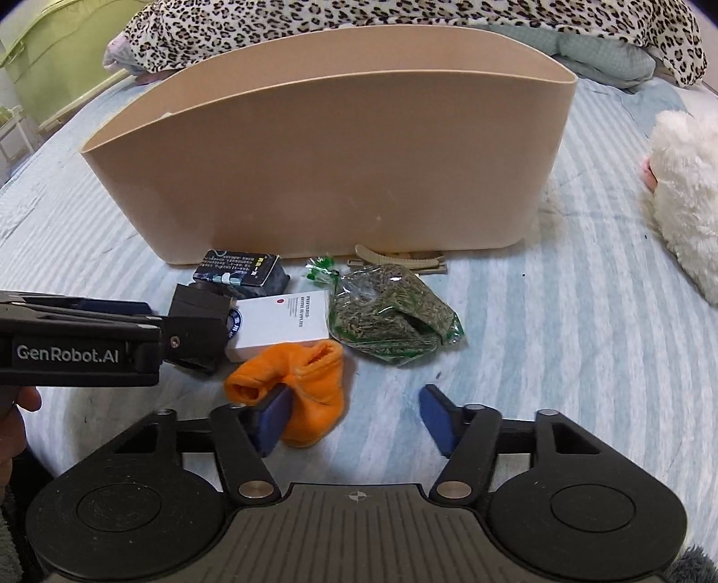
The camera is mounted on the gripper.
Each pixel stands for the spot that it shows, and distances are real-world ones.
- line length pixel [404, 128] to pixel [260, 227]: 9.6 centimeters.
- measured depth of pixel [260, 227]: 17.8 centimeters.
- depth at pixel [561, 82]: 9.8 centimeters.
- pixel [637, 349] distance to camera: 15.2 centimeters.
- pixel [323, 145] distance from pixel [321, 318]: 8.3 centimeters.
